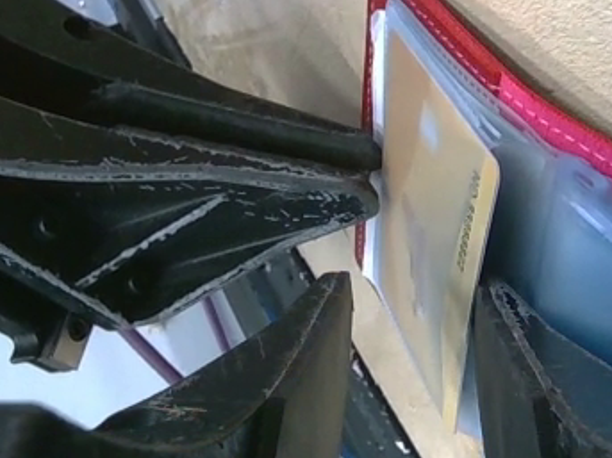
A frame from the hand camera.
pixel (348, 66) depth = 0.195 m
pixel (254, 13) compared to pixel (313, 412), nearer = pixel (313, 412)
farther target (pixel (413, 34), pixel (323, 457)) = pixel (413, 34)
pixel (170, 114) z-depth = 0.179 m
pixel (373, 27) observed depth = 0.160 m
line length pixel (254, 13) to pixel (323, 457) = 0.185 m
